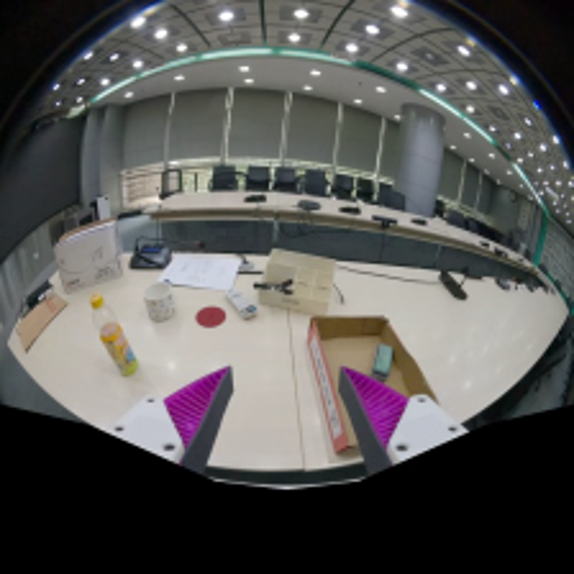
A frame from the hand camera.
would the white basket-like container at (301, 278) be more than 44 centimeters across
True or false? False.
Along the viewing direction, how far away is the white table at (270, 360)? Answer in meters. 0.515
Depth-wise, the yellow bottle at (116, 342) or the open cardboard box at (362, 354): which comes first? yellow bottle
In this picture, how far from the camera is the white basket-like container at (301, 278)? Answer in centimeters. 73.0
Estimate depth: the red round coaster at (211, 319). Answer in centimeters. 61.6
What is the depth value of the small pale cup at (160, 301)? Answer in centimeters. 54.4
